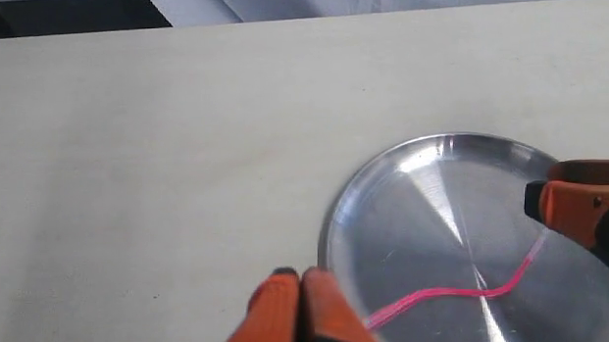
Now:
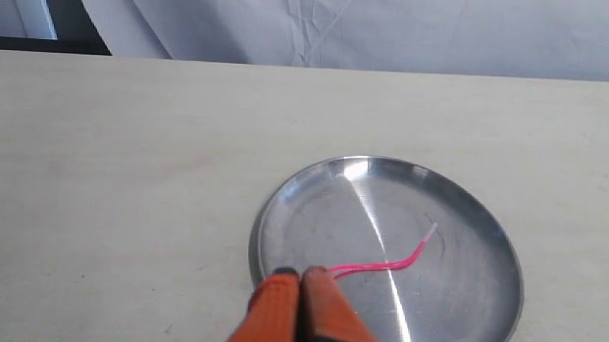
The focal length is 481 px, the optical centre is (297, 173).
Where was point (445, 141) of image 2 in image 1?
[549, 100]
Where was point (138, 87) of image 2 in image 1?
[191, 65]
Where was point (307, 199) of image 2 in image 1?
[379, 194]
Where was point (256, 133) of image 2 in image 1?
[319, 112]
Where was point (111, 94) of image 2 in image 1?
[164, 77]
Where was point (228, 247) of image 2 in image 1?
[294, 257]
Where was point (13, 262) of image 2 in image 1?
[88, 283]
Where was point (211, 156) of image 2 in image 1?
[272, 145]
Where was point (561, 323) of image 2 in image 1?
out of view
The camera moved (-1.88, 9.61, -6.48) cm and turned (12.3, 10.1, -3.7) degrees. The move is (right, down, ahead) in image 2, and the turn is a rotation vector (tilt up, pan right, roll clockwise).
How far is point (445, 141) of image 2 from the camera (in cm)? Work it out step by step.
In image 1: (549, 100)
Lens distortion: small
With the camera's turn undone = (549, 100) rotated by (-12.3, -10.1, 3.7) degrees = (448, 218)
Parallax in y = 218 - 141 = 77 px
Pixels from centre = 218 - 173 = 45 px
Depth = (focal length · move down - pixels from centre · move ahead) / parallax = (481 · 9.61 - 45 · (-6.48)) / 77 = (4622.41 - (-291.6)) / 77 = 4914.01 / 77 = 63.8 cm
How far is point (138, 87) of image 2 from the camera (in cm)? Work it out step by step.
In image 1: (191, 65)
Lens distortion: small
With the camera's turn undone = (191, 65) rotated by (-12.3, -10.1, 3.7) degrees = (106, 158)
Parallax in y = 158 - 87 = 71 px
Pixels from centre = 158 - 173 = -15 px
Depth = (focal length · move down - pixels from centre · move ahead) / parallax = (481 · 9.61 - (-15) · (-6.48)) / 71 = (4622.41 - 97.2) / 71 = 4525.21 / 71 = 63.7 cm
